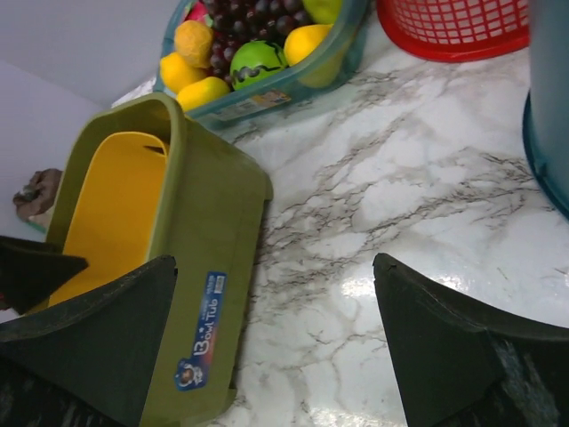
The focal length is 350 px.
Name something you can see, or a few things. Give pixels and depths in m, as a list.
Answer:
- olive tub [213,223]: 0.363 m

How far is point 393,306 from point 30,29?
858mm

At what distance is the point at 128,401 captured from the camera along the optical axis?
0.342ft

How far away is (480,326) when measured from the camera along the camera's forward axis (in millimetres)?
71

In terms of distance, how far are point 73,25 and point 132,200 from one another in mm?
399

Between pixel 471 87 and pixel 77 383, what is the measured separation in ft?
1.218

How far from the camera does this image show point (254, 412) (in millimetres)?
397

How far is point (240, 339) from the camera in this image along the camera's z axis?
43.6 cm

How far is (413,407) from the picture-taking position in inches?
4.02

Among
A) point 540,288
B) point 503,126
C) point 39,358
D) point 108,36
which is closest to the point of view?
point 39,358

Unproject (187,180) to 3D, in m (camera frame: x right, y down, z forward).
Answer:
(-0.094, -0.033, 0.330)

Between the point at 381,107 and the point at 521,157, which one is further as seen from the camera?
the point at 381,107

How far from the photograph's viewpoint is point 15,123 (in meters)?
0.747

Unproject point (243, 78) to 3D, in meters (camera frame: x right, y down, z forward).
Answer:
(-0.054, -0.169, 0.432)

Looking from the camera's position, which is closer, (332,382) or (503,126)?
(503,126)

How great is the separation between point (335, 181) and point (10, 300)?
357mm

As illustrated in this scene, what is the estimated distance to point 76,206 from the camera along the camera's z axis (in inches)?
19.19

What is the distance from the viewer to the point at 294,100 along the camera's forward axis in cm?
45.3
